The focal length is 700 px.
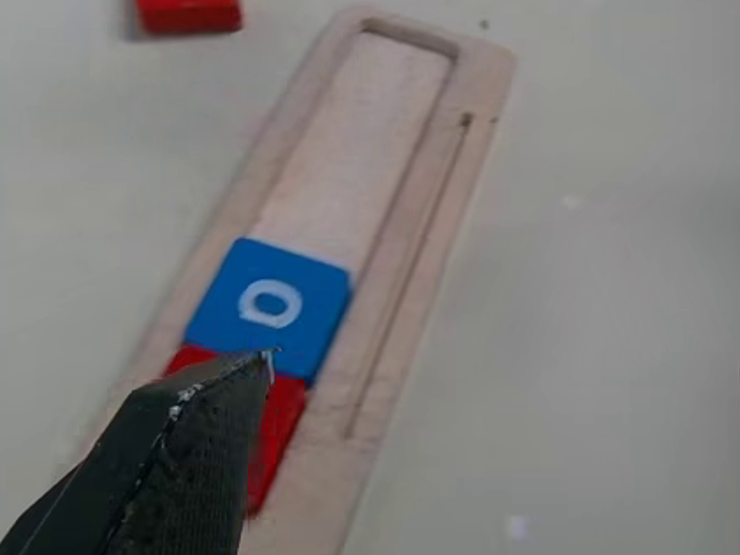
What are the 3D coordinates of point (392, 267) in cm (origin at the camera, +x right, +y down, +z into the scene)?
(0.6, -0.2, 18.2)

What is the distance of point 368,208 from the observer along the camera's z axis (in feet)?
0.631

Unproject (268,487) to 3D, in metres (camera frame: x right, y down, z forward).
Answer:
(-0.022, 0.046, 0.151)

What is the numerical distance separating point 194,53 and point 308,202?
0.217 feet

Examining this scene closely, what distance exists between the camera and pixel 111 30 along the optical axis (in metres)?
0.224

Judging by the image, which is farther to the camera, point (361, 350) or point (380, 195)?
point (380, 195)

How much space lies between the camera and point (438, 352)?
172 mm

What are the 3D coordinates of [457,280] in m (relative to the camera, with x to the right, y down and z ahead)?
(0.023, 0.001, 0.183)

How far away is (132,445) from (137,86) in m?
0.166

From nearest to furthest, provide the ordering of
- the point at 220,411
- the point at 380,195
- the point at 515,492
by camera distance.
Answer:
the point at 220,411 < the point at 515,492 < the point at 380,195

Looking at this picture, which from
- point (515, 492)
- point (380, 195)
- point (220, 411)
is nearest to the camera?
point (220, 411)

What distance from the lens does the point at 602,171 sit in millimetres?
204

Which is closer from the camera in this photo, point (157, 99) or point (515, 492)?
point (515, 492)

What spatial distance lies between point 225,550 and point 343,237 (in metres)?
0.113

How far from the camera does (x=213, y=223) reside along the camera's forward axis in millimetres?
190

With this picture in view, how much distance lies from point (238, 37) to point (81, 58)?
0.150 ft

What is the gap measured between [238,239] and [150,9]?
0.087 m

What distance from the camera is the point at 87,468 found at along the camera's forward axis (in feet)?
0.226

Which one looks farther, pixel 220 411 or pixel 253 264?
pixel 253 264

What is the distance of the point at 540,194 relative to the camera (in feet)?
0.650

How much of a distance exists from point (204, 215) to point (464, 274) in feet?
0.232

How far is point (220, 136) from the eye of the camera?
0.205 metres

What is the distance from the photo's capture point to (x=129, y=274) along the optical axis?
7.14 inches
